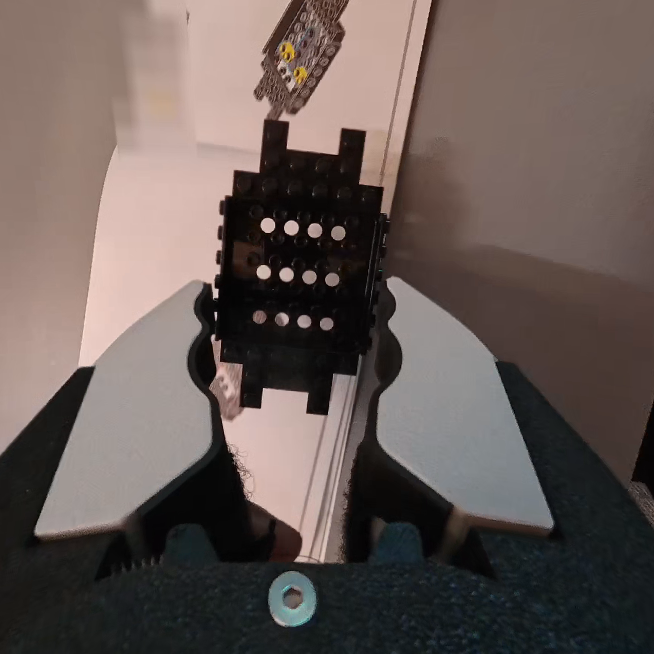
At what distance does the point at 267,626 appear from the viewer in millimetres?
49

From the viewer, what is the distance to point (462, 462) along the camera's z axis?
0.073 m

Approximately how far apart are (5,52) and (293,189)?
179 millimetres

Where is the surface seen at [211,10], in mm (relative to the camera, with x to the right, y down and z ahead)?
(-53, -145, 178)

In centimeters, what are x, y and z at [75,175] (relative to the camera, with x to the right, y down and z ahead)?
(-12.3, -7.4, 18.9)

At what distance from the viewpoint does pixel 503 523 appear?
6.5 centimetres

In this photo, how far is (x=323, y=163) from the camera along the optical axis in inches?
5.23

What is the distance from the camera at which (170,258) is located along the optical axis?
0.619 ft

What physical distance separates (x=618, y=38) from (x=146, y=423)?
8.91 inches

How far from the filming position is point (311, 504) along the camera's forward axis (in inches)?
7.75

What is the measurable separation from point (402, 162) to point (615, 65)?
9.2cm

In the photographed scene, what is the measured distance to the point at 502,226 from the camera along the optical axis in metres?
0.183

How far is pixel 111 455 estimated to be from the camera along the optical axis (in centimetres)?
7.0

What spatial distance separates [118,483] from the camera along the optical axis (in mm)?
66

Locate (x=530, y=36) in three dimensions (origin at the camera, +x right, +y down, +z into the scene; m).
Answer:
(0.084, -0.122, 0.175)
